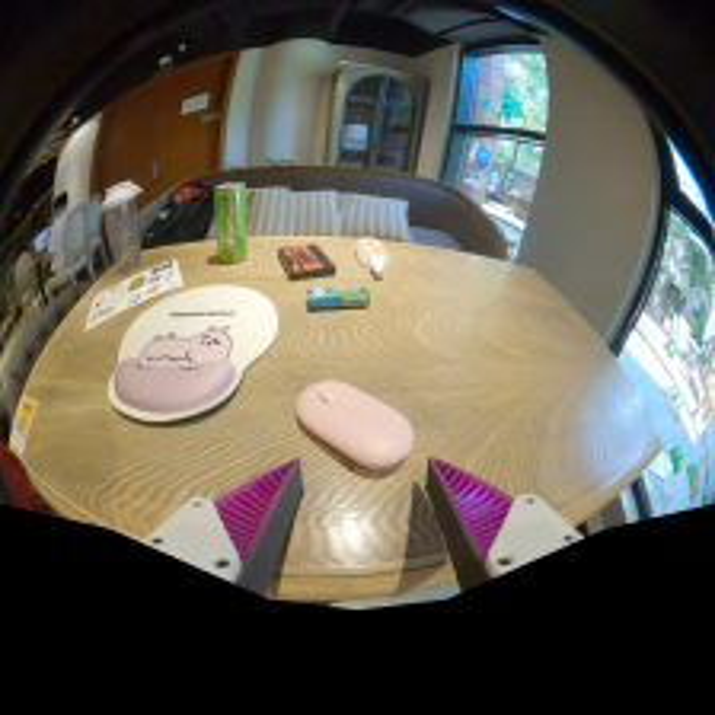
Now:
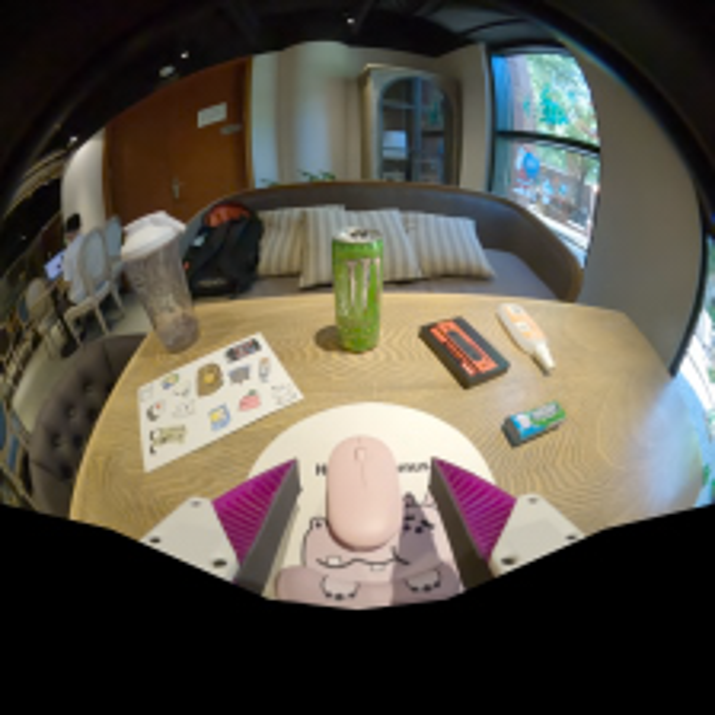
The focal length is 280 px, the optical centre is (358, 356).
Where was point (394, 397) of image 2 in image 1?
[237, 283]
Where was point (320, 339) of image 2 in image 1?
[210, 259]
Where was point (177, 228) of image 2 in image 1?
[138, 191]
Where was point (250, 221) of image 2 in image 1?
[207, 199]
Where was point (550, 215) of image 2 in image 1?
[493, 201]
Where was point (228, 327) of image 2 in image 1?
[159, 258]
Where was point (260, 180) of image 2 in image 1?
[227, 165]
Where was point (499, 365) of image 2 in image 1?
[324, 267]
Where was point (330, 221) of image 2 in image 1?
[271, 199]
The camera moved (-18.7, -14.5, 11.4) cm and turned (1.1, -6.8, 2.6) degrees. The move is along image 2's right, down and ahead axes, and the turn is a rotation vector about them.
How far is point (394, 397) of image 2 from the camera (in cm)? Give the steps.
Same point in image 1: (237, 283)
Lens distortion: too large to triangulate
Estimated depth ≈ 31.0 cm
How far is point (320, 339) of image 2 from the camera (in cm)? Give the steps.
Same point in image 1: (210, 259)
Lens distortion: too large to triangulate
Estimated depth ≈ 39.0 cm
